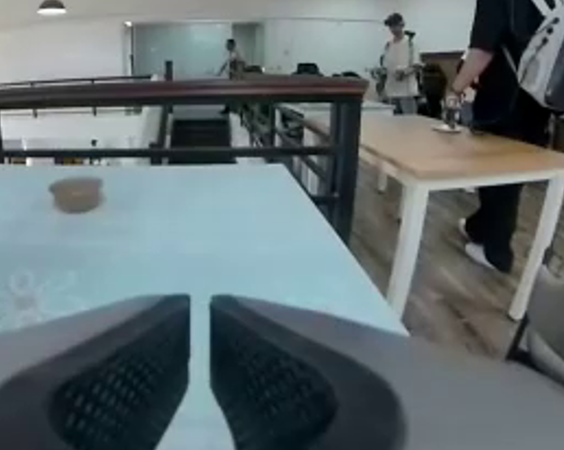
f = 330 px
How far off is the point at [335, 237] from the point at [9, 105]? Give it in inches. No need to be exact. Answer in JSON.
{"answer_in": 42}
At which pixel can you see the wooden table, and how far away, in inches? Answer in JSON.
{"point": [457, 151], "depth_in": 49}
